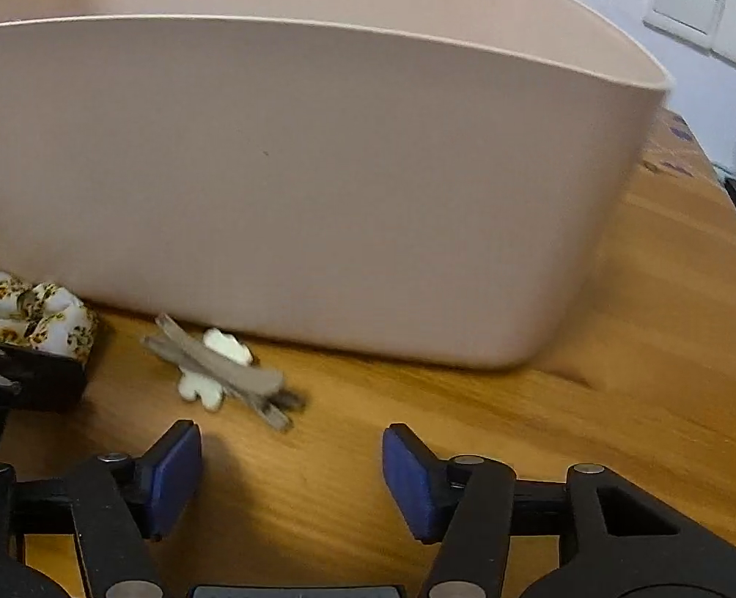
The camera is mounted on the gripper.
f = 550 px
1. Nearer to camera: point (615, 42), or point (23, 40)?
point (23, 40)
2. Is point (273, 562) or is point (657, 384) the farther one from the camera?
point (657, 384)
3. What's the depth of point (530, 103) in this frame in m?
0.118 meters
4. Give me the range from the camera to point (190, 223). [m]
0.151 meters
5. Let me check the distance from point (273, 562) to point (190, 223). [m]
0.099 meters
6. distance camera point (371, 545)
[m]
0.145 meters
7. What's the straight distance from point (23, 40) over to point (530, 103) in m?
0.128 meters
